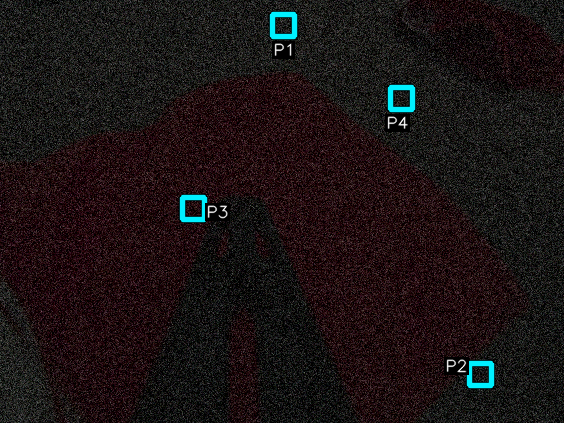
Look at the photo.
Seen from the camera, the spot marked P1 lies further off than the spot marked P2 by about 133mm.
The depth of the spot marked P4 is 276mm.
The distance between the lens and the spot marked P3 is 129mm.
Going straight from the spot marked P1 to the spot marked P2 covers 271mm.
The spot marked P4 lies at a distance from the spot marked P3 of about 203mm.
